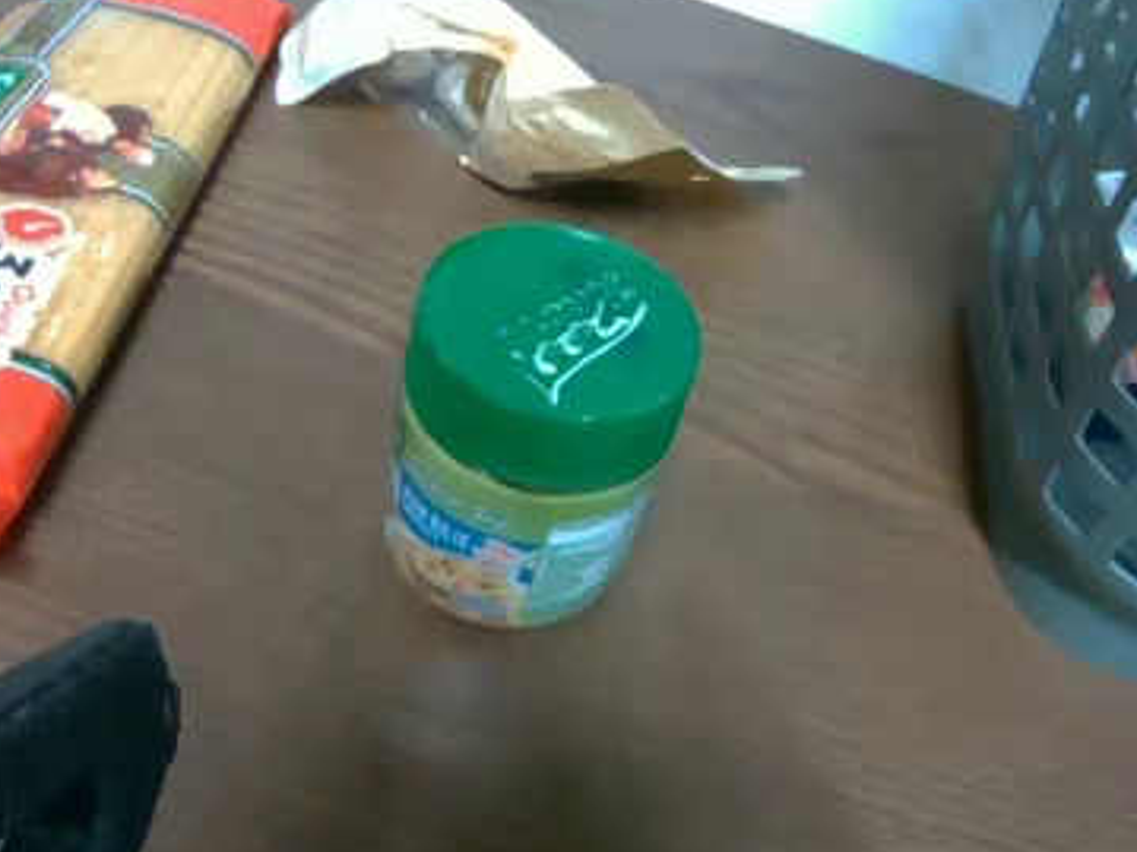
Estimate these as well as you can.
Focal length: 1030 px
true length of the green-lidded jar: 9.9 cm
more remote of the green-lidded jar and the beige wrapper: the beige wrapper
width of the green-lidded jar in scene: 5.8 cm
